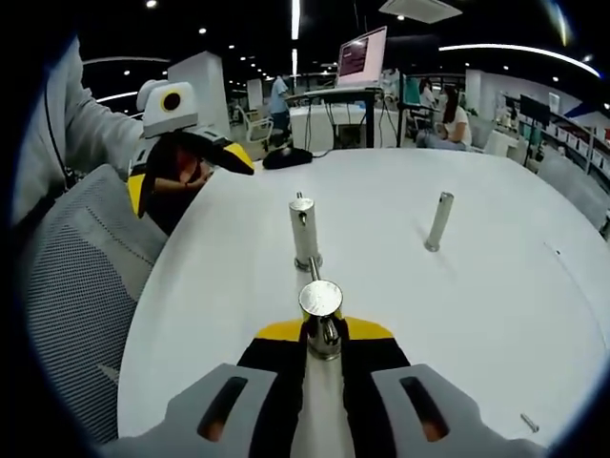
Given pixel (340, 244) and pixel (277, 80), return the one farther from the camera.
a) pixel (340, 244)
b) pixel (277, 80)
b)
Which is farther out, pixel (424, 238) or pixel (430, 356)?
a) pixel (424, 238)
b) pixel (430, 356)
a)
Work out how much farther pixel (261, 302) lies from the camera than pixel (338, 362) does.
a) 8 cm
b) 4 cm
b)
Pixel (316, 147): less than 300 cm from camera?
a) No
b) Yes
b)
What is the distance between pixel (316, 147) and pixel (424, 238), measured point to point?
a) 130 cm
b) 185 cm
b)
Kindly provide the distance between pixel (277, 80) and pixel (340, 244).
a) 183 cm
b) 711 cm
c) 93 cm
d) 361 cm
d)
